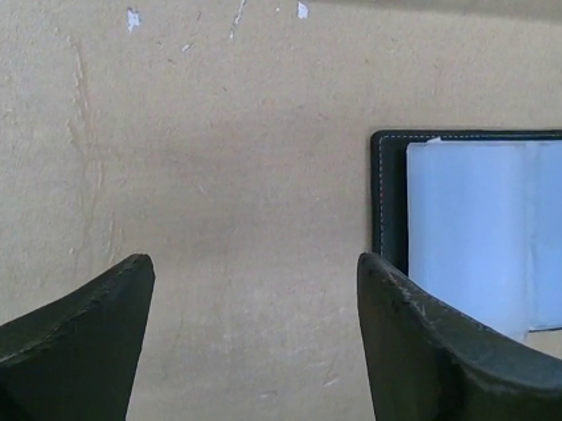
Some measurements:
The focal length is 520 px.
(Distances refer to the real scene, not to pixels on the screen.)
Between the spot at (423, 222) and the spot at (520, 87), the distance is 8.8 centimetres.
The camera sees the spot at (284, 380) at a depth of 23.3 centimetres.
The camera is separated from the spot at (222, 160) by 21.4 centimetres.
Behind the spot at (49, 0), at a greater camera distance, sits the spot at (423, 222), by 4.4 centimetres.
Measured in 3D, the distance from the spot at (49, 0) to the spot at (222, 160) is 9.0 centimetres.
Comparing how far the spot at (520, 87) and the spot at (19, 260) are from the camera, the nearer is the spot at (19, 260).
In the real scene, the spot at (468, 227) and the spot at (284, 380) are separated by 11.0 centimetres, point to point.
